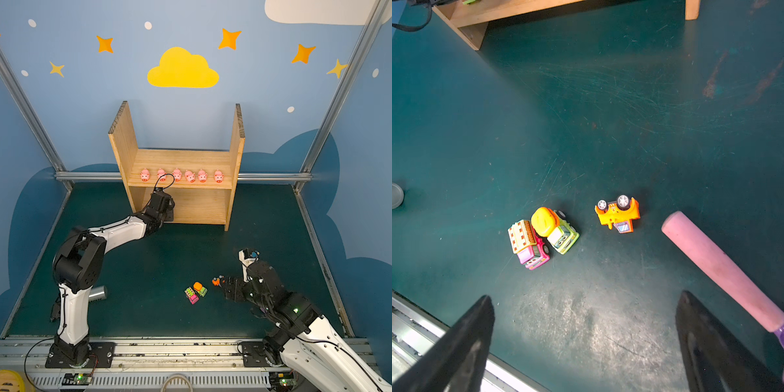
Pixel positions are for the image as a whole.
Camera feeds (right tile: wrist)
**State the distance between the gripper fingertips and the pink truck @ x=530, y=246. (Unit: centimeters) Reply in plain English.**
The gap from the gripper tips to the pink truck @ x=530, y=246 is around 16.6 cm.

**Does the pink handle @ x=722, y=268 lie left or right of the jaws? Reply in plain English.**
Compared with the jaws, the pink handle @ x=722, y=268 is off to the right.

